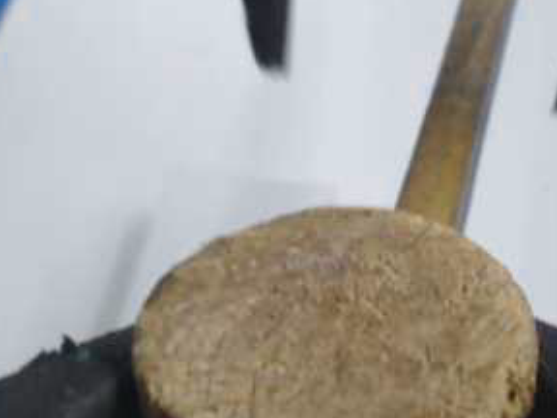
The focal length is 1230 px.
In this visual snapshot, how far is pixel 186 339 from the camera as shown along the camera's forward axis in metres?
0.125

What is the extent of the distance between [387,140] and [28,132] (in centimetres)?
13.0

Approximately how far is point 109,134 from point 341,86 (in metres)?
0.087

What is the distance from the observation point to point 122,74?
1.547 feet

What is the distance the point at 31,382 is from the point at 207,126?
327 mm

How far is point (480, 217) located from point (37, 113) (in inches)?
6.56

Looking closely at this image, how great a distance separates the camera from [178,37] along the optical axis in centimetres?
48.5

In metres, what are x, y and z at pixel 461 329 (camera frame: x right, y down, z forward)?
(0.019, 0.012, 0.124)

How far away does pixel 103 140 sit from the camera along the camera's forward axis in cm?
44.8

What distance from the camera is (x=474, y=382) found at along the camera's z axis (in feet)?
0.387

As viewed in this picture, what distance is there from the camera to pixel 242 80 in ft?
1.531

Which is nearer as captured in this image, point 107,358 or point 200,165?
point 107,358

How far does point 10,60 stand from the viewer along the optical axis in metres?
0.480

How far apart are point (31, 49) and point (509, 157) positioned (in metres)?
0.188

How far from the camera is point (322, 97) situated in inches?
18.03

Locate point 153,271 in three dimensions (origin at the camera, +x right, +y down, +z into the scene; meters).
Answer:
(-0.038, 0.019, 0.380)

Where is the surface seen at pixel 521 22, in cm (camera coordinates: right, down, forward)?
(9.5, -7.3, 48.3)

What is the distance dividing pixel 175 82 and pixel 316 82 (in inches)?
2.08

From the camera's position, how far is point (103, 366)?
0.132 m
